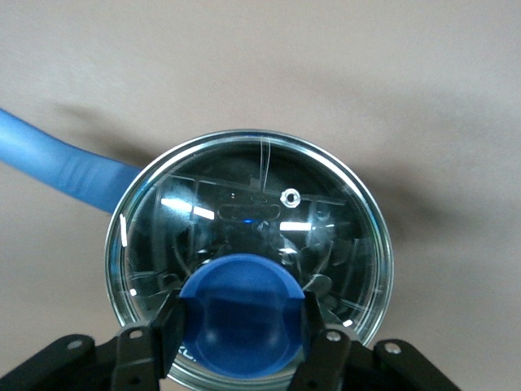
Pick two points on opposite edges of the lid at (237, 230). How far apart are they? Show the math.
Real span ≈ 16.1 cm
Opposite edges: (112, 221), (389, 243)
Apparent span = √((389 - 112)² + (243 - 221)²) = 278 px
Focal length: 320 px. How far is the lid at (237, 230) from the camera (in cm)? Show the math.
Distance from the camera = focal length · real span / apparent span = 320 · 16.1 / 278 = 18.5 cm
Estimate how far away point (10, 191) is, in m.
0.293
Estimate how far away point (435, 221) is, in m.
0.299
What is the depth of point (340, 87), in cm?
27.8
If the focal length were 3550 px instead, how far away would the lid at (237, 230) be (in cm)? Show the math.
Distance from the camera = focal length · real span / apparent span = 3550 · 16.1 / 278 = 205.6 cm
